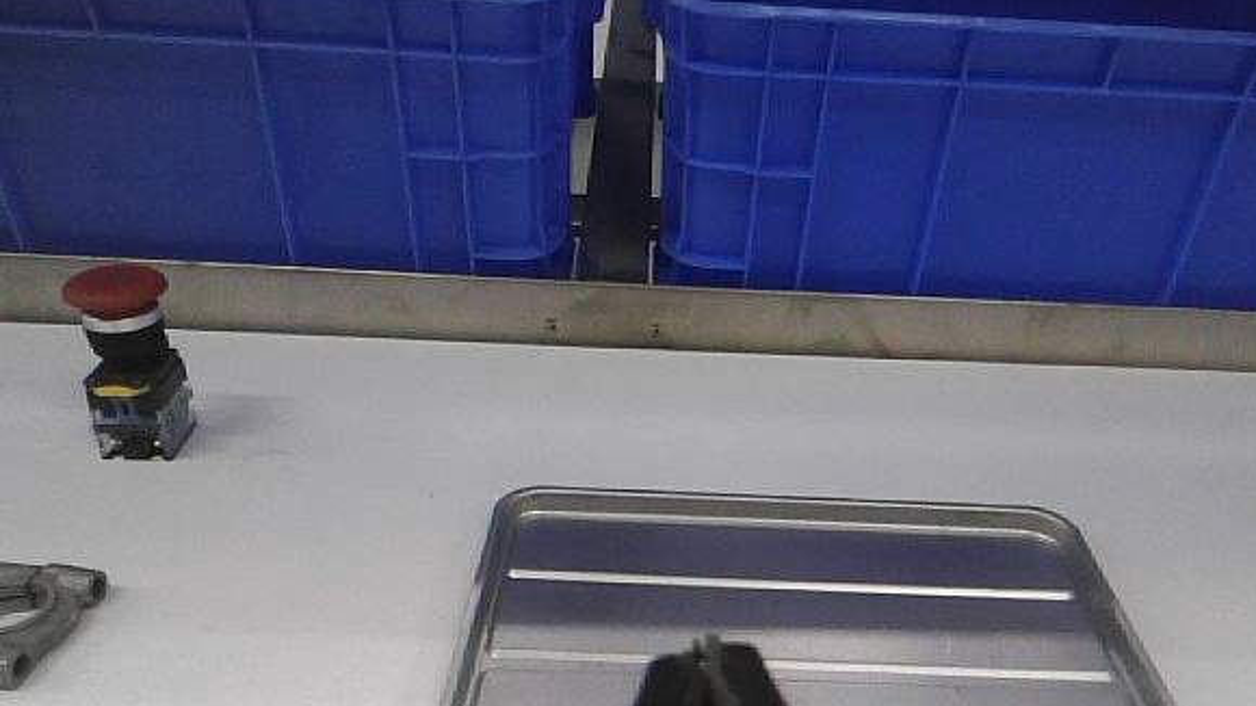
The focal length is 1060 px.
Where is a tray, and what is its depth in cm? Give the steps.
Location: (949, 646)
Opposite edges: (465, 626), (1142, 649)
Apparent size = √((1142 - 465)² + (649 - 626)²) = 677 px
True size ≈ 23.6 cm
Depth = focal length · true size / apparent size = 1060 · 23.6 / 677 = 37.0 cm
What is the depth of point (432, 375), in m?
0.539
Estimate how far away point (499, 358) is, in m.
0.559
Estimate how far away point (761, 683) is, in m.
0.102
